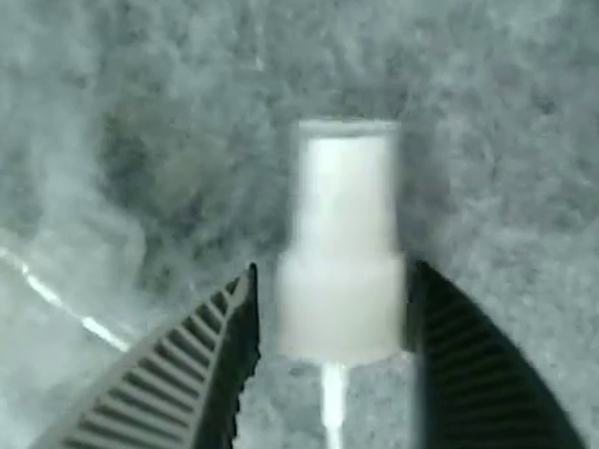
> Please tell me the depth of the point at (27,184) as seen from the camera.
123 millimeters
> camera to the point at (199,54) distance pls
111 millimeters
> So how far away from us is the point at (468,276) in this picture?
124 millimeters
